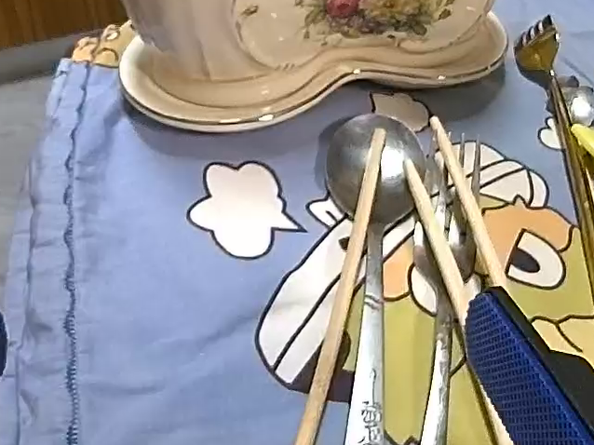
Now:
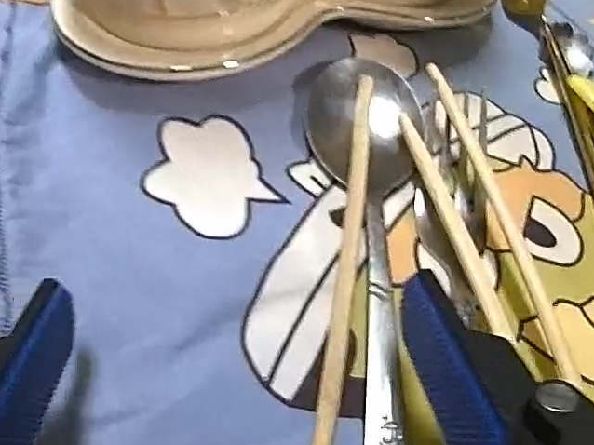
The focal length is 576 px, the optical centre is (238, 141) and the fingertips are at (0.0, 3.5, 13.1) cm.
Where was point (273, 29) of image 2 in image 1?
[302, 88]
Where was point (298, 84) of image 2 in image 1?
[323, 135]
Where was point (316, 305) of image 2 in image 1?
[319, 312]
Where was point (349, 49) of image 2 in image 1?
[369, 106]
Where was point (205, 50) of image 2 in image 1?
[244, 107]
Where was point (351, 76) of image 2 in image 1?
[365, 129]
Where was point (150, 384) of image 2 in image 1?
[176, 368]
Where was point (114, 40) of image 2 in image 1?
[169, 98]
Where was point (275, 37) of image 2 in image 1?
[304, 95]
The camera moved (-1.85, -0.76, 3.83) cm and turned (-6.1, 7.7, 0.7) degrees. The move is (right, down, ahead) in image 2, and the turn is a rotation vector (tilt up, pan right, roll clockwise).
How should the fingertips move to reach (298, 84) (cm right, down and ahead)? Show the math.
In image 1: (323, 135)
Lens distortion: small
Without the rotation = (323, 135) rotated by (6.1, -7.7, -0.7) degrees = (245, 73)
Disparity in x = 245 - 298 = -53 px
Pixels from centre = 245 - 238 = 7 px
Depth = (focal length * move right - pixels from centre * move ahead) / disparity = (576 * (-1.85) - 7 * 3.83) / (-53) = (-1065.6 - 26.81) / (-53) = -1092.41 / (-53) = 20.6 cm
Right of the camera = (x - centre x) * depth / focal length = (298 - 238) * 20.6 / 576 = 2.1 cm
Down from the camera = (y - centre y) * depth / focal length = (84 - 141) * 20.6 / 576 = -2.0 cm
Offset = (right, down, depth) - fingertips = (2.1, -2.0, 20.6) - (0.0, 3.5, 13.1) = (2.1, -5.5, 7.5) cm
Would closing now pinch that exact spot? no
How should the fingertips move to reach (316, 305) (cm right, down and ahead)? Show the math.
In image 1: (319, 312)
Lens distortion: small
Without the rotation = (319, 312) rotated by (6.1, -7.7, -0.7) degrees = (242, 245)
Disparity in x = 242 - 316 = -74 px
Pixels from centre = 242 - 238 = 4 px
Depth = (focal length * move right - pixels from centre * move ahead) / disparity = (576 * (-1.85) - 4 * 3.83) / (-74) = (-1065.6 - 15.32) / (-74) = -1080.92 / (-74) = 14.6 cm
Right of the camera ~ 2.1 cm
Down from the camera ~ 4.3 cm
Offset = (right, down, depth) - fingertips = (2.1, 4.3, 14.6) - (0.0, 3.5, 13.1) = (2.1, 0.8, 1.5) cm
Would closing now pinch that exact spot? maybe
